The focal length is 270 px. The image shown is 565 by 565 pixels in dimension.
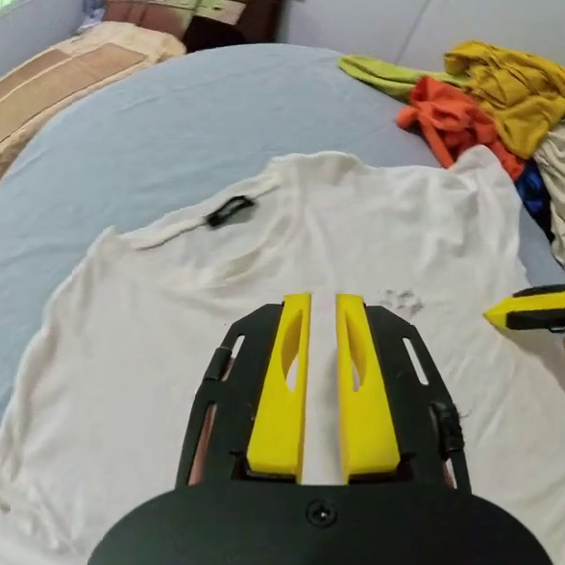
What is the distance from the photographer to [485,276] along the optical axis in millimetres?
366

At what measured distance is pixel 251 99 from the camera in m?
0.49

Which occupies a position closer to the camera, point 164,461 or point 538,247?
point 164,461

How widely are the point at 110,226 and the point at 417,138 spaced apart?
2.028 feet

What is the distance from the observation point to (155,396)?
241mm

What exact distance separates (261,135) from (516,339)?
0.55 metres

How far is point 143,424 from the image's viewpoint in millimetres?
227

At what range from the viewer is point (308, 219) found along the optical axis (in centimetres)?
35.8

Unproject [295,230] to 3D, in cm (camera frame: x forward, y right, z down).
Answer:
(34.8, 1.6, -6.8)

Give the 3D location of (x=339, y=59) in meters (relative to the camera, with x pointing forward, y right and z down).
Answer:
(0.627, 0.138, -0.653)

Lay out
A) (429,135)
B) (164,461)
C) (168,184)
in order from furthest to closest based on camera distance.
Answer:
(429,135) > (168,184) > (164,461)

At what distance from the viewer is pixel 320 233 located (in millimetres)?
351

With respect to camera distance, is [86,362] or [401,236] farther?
[401,236]

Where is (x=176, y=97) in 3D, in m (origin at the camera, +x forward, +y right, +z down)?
(0.470, -0.228, -0.377)

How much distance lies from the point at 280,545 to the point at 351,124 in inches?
23.96

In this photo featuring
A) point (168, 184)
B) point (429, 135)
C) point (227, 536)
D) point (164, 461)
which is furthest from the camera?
point (429, 135)

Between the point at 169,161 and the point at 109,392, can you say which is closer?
the point at 109,392

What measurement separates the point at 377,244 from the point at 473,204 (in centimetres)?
22.8

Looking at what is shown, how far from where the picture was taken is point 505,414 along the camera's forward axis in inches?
10.96

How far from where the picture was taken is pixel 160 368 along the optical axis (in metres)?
0.25

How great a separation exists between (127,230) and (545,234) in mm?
873

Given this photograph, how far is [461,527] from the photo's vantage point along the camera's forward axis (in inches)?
1.32

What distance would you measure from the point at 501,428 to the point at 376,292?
284mm
